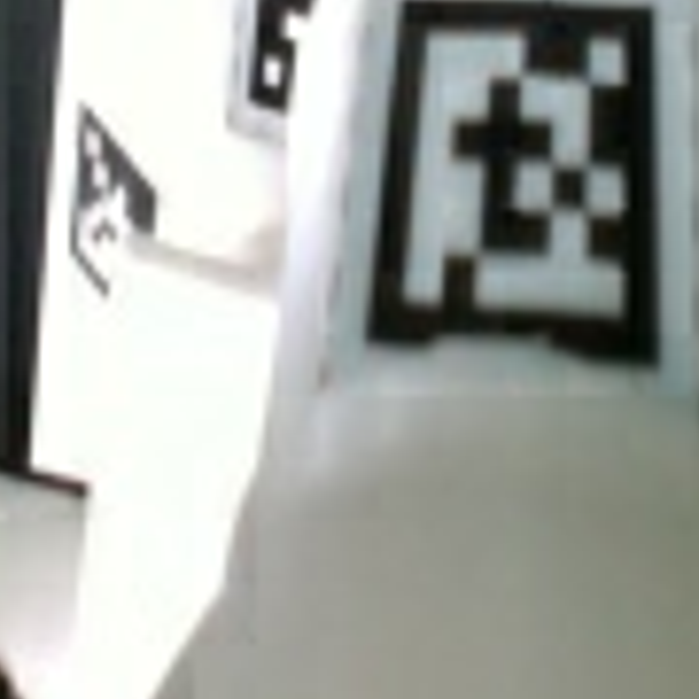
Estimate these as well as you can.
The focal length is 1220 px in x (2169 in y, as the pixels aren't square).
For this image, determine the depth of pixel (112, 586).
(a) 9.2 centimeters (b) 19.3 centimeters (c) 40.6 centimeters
(b) 19.3 centimeters
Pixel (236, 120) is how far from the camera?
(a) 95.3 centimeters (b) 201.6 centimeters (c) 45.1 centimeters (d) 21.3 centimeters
(d) 21.3 centimeters
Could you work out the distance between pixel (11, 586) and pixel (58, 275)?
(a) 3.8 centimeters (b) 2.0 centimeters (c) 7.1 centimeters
(a) 3.8 centimeters
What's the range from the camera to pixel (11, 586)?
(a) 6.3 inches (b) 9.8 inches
(b) 9.8 inches
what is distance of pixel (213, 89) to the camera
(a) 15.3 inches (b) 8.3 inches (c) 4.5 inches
(b) 8.3 inches
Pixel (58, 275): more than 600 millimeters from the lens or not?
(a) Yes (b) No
(b) No
